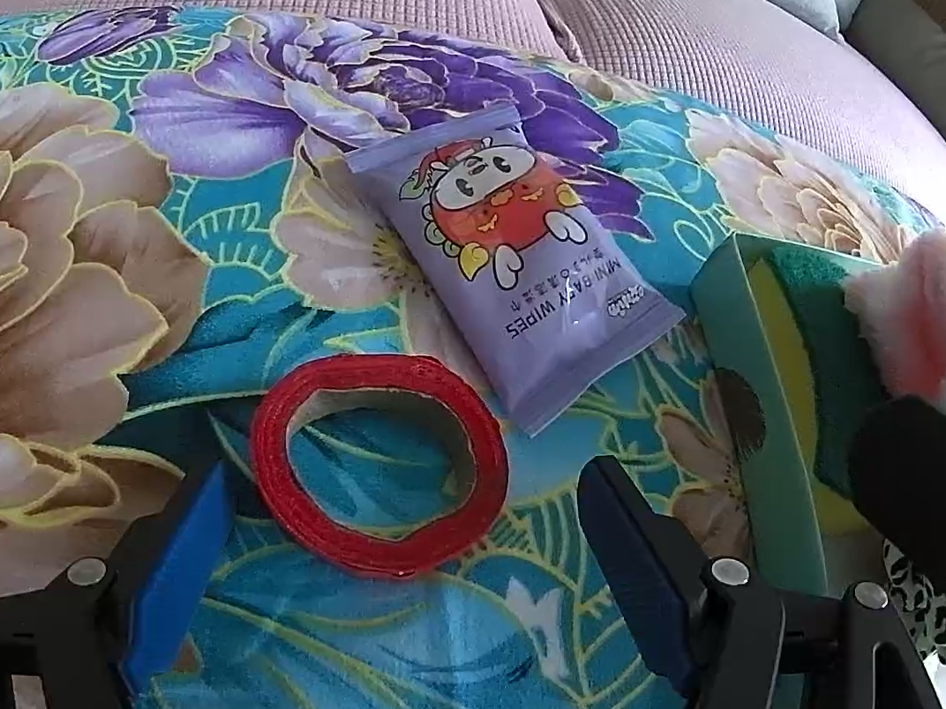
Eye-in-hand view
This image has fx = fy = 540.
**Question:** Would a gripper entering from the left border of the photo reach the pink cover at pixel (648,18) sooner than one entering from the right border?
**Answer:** no

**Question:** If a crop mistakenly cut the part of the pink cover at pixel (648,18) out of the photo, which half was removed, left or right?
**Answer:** right

